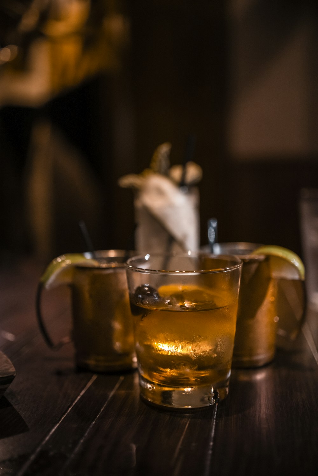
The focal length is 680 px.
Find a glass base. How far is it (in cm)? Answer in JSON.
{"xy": [182, 394], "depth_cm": 47.4}
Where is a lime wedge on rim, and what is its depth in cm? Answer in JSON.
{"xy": [64, 269], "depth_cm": 55.2}
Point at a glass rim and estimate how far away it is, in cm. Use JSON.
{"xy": [184, 255], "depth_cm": 54.5}
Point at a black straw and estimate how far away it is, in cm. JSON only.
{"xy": [86, 238], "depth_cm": 58.8}
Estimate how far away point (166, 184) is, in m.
0.611
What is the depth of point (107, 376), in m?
0.541
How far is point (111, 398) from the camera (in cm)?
50.0
